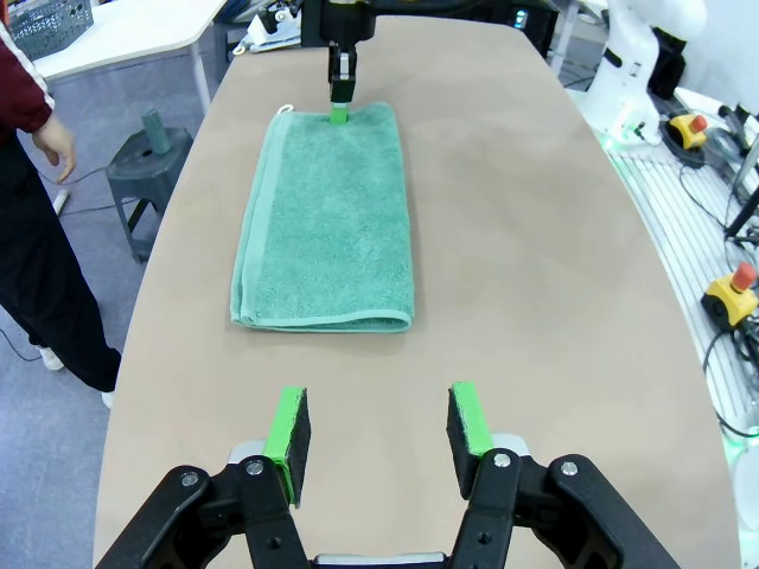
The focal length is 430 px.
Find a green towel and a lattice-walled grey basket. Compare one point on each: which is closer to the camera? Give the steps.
Green towel: pixel (327, 219), depth: about 45.2 cm
Lattice-walled grey basket: pixel (53, 18), depth: about 74.7 cm
Compare the depths: 45.2 < 74.7
Closer to the camera: green towel
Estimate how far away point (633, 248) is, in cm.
46.1
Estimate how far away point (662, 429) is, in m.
0.335
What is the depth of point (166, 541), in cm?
7.5
